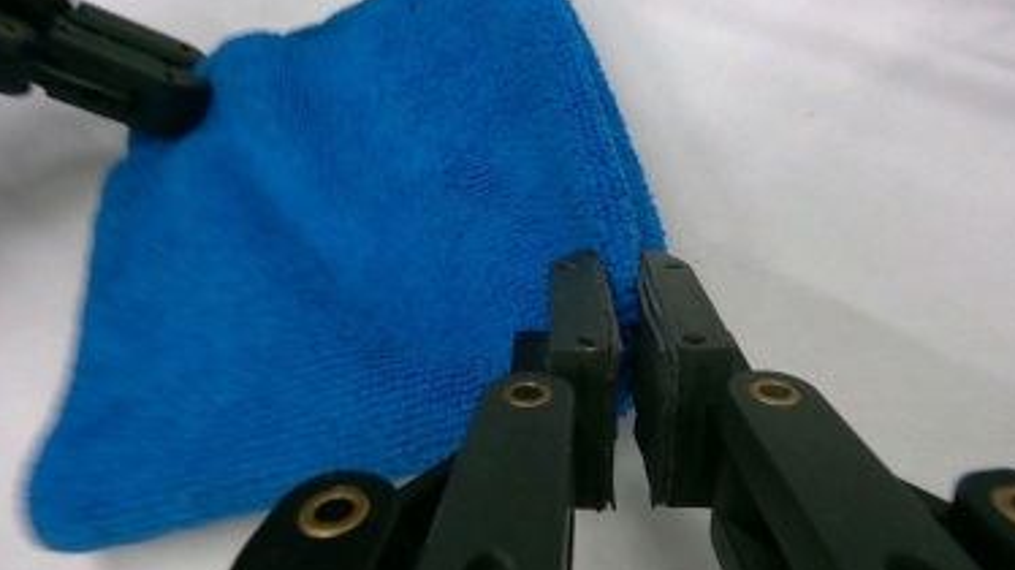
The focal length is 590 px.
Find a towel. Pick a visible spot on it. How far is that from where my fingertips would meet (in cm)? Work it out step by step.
Where the fingertips would meet: pixel (610, 294), depth ≈ 11.2 cm
Towel: pixel (329, 240), depth ≈ 15.9 cm
Ahead = object depth - fingertip depth = 15.9 - 11.2 = 4.7 cm
Right of the fingertips ≈ -7.2 cm
Down from the fingertips ≈ -1.2 cm
Straight-line distance = √(ahead² + right² + down²) = √(4.7² + (-7.2)² + (-1.2)²) = 8.7 cm
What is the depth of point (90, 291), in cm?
17.0
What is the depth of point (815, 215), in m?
0.14
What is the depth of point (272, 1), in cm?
23.8
